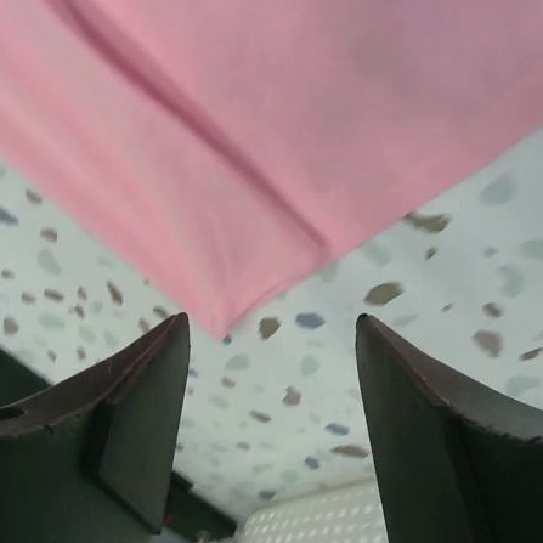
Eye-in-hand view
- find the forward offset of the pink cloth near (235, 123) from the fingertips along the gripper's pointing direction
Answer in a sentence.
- The forward distance from the fingertips along the gripper's axis to the pink cloth near (235, 123) is 9.8 centimeters.
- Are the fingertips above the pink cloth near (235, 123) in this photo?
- No.
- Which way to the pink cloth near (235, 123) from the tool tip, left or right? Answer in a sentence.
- The pink cloth near (235, 123) is positioned to the gripper's left.
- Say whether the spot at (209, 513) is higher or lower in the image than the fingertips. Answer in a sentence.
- The spot at (209, 513) is lower in the image.
